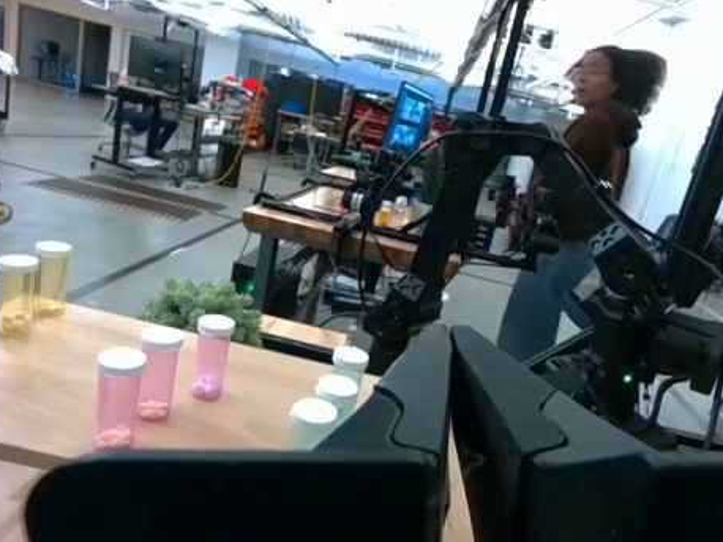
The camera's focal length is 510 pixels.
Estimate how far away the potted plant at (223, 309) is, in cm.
60.3
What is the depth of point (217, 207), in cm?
477.2
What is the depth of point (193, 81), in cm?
503.5
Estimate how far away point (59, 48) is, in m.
4.915
